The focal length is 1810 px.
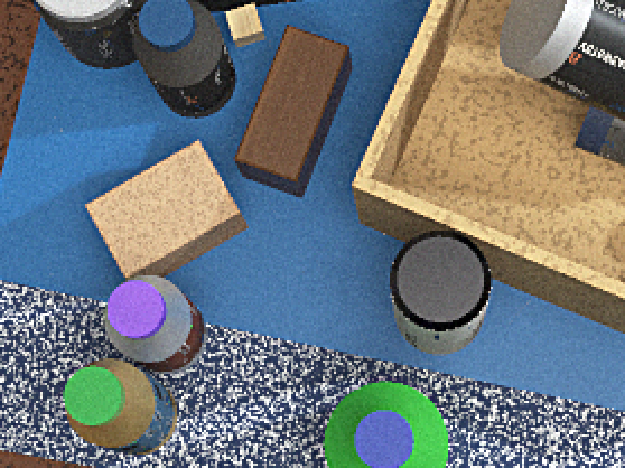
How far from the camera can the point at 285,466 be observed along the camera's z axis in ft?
3.507

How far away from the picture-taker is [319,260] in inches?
42.78

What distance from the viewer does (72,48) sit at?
3.522ft

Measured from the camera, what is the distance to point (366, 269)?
108.4cm

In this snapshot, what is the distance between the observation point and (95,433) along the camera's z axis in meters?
0.958

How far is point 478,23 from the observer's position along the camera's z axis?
1101 millimetres
